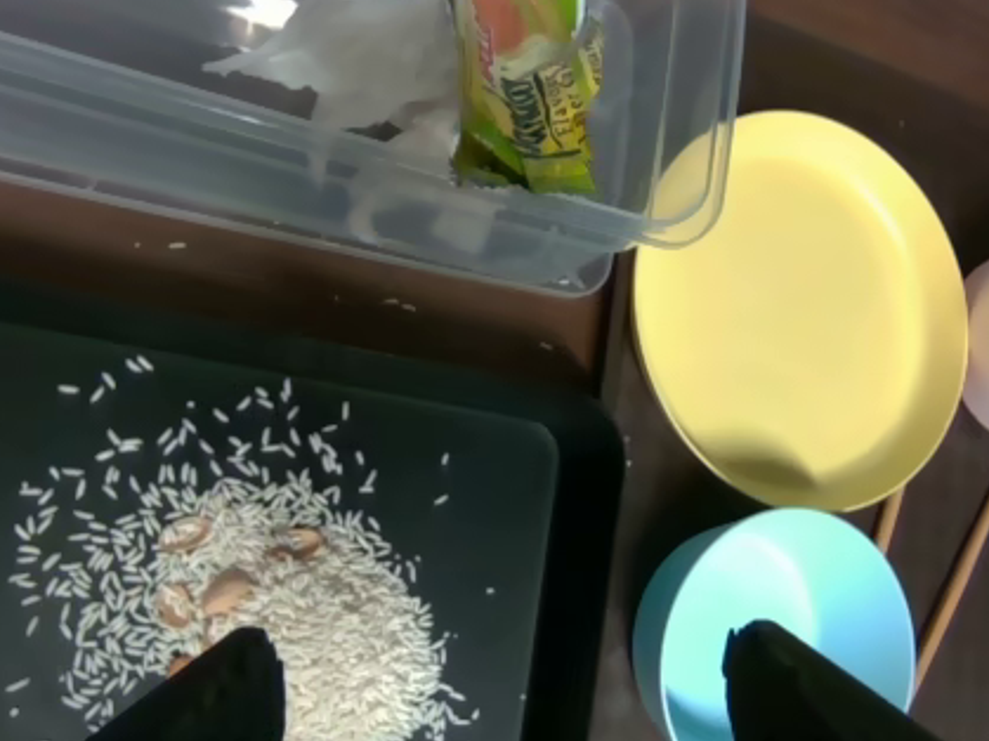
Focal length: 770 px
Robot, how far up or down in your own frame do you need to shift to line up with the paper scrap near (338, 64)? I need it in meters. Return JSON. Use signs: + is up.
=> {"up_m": 0.057}
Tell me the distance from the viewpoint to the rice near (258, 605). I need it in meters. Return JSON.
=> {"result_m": 0.279}
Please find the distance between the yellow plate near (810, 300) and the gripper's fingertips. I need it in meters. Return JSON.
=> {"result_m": 0.322}
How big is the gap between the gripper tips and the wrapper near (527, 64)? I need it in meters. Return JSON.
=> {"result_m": 0.204}
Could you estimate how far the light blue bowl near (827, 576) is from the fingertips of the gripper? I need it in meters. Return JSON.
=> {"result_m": 0.279}
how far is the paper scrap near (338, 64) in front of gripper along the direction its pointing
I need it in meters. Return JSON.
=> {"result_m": 0.240}
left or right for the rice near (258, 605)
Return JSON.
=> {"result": "left"}
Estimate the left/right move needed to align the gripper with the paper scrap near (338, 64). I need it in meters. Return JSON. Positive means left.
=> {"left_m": 0.059}
